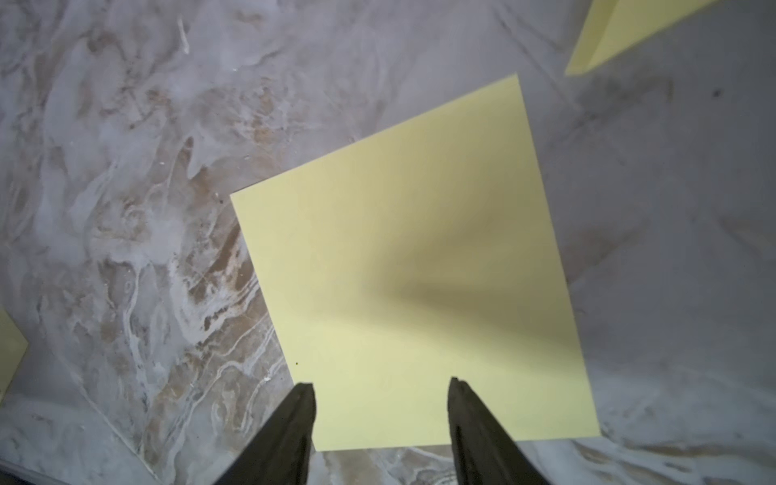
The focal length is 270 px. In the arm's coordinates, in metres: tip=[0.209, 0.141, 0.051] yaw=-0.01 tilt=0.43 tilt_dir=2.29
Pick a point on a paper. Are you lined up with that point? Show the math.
Paper: at (411, 251)
Where the gripper would land: (408, 339)
Gap right in the image ≈ 0.000 m
Gap up in the image ≈ 0.042 m
Image right, in the arm's axes = (cos(yaw), sin(yaw)) = (cos(-0.01), sin(-0.01)) = (1.000, -0.010)
Image up, in the arm's axes = (-sin(yaw), cos(yaw)) = (0.010, 1.000)
Move = gap right * image right + gap up * image up = 0.000 * (1.000, -0.010) + 0.042 * (0.010, 1.000) = (0.000, 0.042) m
New position = tip + move = (0.209, 0.141) + (0.000, 0.042) = (0.209, 0.183) m
Length of the move = sqrt(0.000^2 + 0.042^2) = 0.042 m
Lined up (within 0.02 m)? 0.042 >= 0.02, so no
